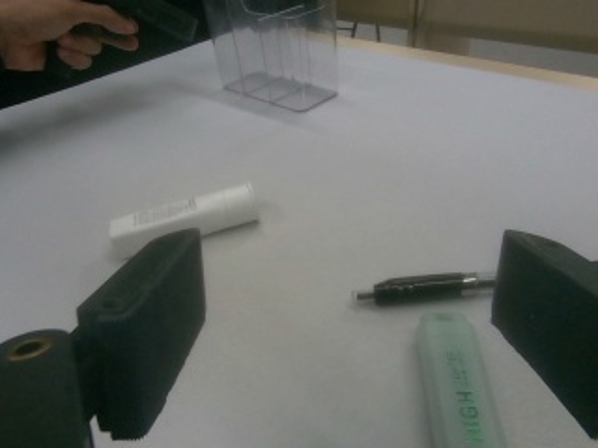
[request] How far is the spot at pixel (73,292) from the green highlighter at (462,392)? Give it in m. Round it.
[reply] The distance is about 0.21 meters.
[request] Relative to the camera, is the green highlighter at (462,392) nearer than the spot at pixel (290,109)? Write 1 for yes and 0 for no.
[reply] 1
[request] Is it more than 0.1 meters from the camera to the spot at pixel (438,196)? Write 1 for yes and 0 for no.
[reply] 1
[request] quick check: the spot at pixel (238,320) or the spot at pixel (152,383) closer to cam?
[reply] The spot at pixel (152,383) is nearer the lens.
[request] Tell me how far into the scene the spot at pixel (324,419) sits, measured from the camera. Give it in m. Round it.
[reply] That's 0.17 meters.
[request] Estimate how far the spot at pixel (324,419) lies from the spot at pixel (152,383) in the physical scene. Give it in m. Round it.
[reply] Straight line: 0.11 meters.
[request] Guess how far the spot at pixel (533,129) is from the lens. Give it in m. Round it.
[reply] I'd say 0.33 meters.
